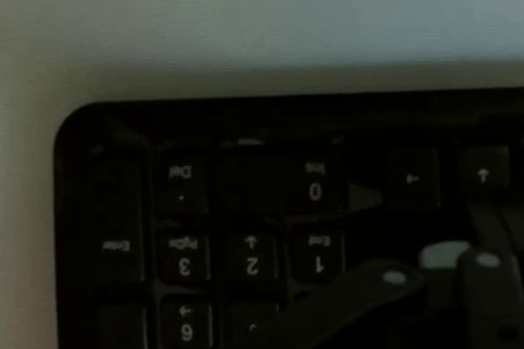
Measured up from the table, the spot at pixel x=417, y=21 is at 0in.
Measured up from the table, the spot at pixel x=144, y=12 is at 0in.
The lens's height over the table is 8in.
